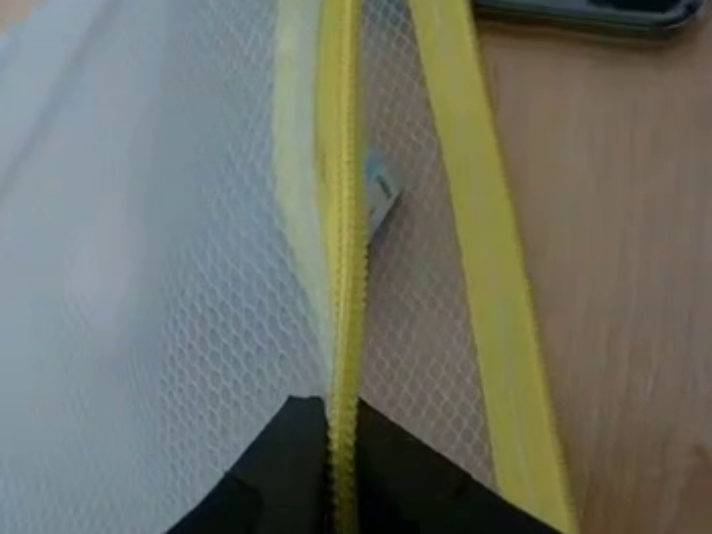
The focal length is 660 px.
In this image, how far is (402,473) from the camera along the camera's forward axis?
75mm

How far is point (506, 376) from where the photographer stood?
6.44 inches

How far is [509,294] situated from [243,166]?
0.082 meters

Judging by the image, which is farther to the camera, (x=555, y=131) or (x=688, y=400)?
(x=555, y=131)

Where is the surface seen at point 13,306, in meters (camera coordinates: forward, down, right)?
(0.226, 0.014, -0.125)

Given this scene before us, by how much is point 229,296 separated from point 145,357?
34mm

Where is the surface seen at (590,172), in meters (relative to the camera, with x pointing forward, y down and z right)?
(0.186, -0.025, 0.061)

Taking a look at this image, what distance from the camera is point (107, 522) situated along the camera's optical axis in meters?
0.179

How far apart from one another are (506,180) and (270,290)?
69 mm

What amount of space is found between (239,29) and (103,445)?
0.138 metres

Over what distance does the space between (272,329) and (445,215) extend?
5.5 centimetres

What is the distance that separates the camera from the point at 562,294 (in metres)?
0.179

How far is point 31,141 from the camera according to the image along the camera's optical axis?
0.256 meters

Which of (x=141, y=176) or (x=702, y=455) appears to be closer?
(x=702, y=455)

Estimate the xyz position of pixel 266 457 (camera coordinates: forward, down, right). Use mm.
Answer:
(77, 23, -11)

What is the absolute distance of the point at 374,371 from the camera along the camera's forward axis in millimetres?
169

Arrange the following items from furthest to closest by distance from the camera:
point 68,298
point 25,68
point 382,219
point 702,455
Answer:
1. point 25,68
2. point 68,298
3. point 382,219
4. point 702,455

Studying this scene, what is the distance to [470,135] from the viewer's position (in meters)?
0.187

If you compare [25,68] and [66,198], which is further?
[25,68]

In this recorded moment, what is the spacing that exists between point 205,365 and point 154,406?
0.021 metres

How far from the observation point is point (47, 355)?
21.0cm

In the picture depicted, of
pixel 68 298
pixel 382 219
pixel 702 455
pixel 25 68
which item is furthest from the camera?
pixel 25 68

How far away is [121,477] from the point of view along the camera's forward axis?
0.181m
